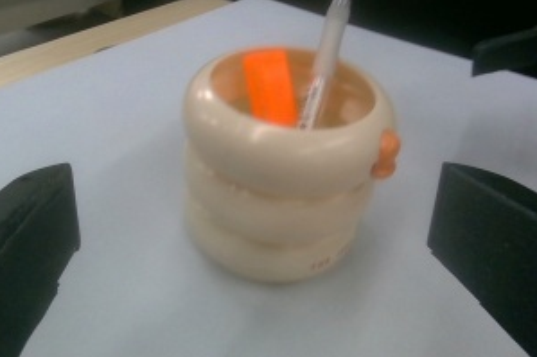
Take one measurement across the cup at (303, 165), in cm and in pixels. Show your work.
Physical size ≈ 9.6 cm
Edges: (185, 165), (394, 165)
Size in the image = 394 − 185 = 209 px
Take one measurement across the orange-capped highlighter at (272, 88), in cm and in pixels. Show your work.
Physical size ≈ 2.4 cm
Edges: (248, 93), (292, 85)
Size in the image = √((292 − 248)² + (93 − 85)²) = 45 px
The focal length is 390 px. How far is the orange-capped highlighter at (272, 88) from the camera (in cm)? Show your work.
Depth = focal length × physical size / size in the image = 390 × 2.4 / 45 = 20.8 cm
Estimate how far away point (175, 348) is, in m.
0.184
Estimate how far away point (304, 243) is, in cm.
18.7
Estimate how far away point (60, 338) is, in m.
0.184
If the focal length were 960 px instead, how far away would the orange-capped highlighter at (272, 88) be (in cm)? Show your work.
Depth = focal length × physical size / size in the image = 960 × 2.4 / 45 = 51.2 cm
